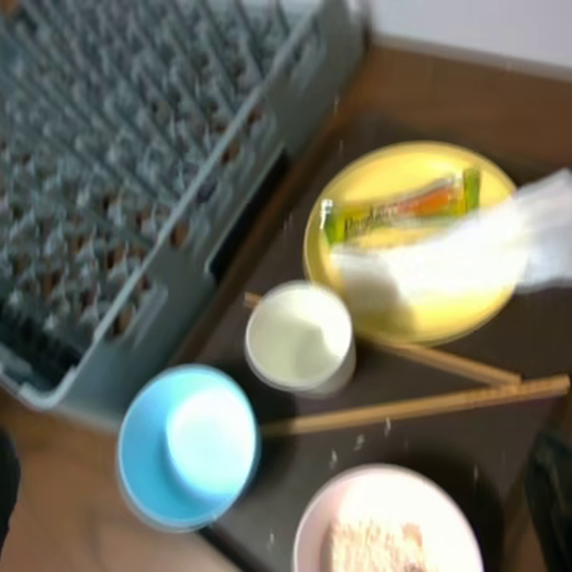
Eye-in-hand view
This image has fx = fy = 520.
Centering the tool tip on the wooden chopstick @ column 480, row 372 calls for a sideways translation of 0.165 m to the right.
For alignment with the cup @ column 299, row 331, the direction of travel is right.
The arm's lateral step to align the jaws with the blue bowl @ column 191, row 434 is 0.067 m to the left.
For alignment with the tray @ column 547, row 339, the direction of travel is right.
The lateral offset of the plate @ column 405, row 166 from the gripper fingertips is 0.124 m to the right.
For the fingertips to be even with the plate @ column 405, row 166, the arm must advance 0.397 m.
